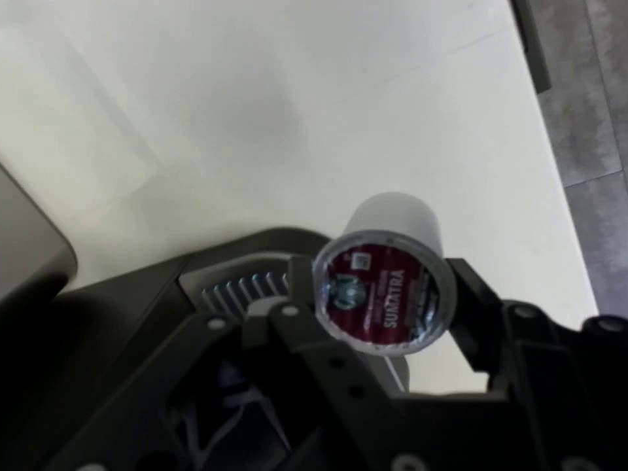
Need the closer of pixel (x=197, y=420) and the coffee pod at (x=383, y=305) to the camera.
Pixel (x=197, y=420).

How far is pixel (x=558, y=340) from me, looking through this camera? Round it. Don't use digits.
Twelve centimetres.

Depth to pixel (x=258, y=114), please. Round it. Don't use digits.
Thirty-one centimetres.

